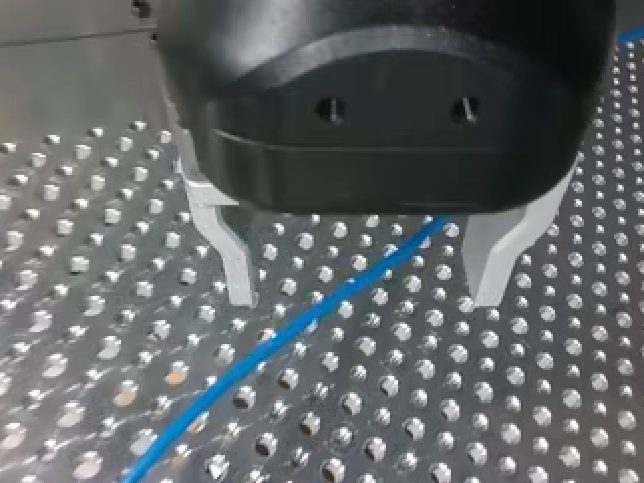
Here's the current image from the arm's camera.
Where along the depth axis is the point at (69, 294), counting from the camera, in cm? Leave out the unit.
Answer:
24.7
In this picture, how far from the camera is the point at (562, 381), in cm? Leave out the unit.
Answer:
28.6
Depth estimate for the point at (278, 449), please. Measure in cm. Leave out the unit.
Answer:
23.3
From this vantage point, how far off is the point at (31, 433), in cm? Leave out the unit.
Answer:
21.3
Which object lies further away from the lens, the point at (546, 288) or the point at (182, 284)?
Answer:
point at (546, 288)
